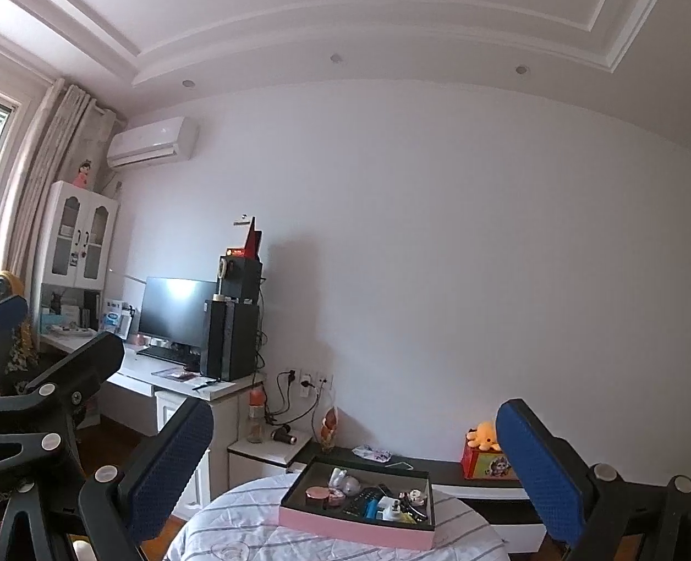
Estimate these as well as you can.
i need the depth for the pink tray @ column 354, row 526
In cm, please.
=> 46.2
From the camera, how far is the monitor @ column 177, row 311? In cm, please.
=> 170.8
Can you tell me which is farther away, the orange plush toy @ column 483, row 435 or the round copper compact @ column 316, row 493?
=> orange plush toy
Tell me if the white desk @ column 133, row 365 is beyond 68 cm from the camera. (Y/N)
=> Y
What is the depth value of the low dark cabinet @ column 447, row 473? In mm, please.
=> 1340
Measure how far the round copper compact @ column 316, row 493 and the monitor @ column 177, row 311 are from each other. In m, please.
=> 1.474
